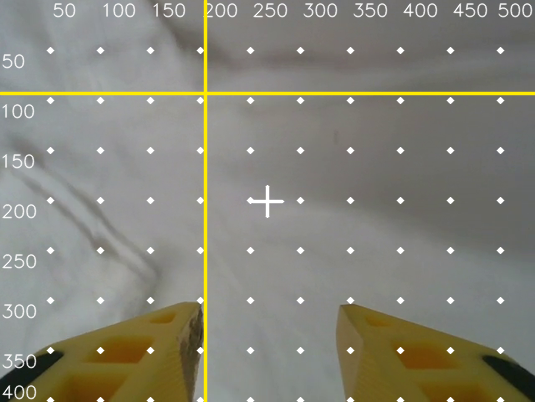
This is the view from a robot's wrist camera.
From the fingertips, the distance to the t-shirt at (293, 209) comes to 0.068 meters.
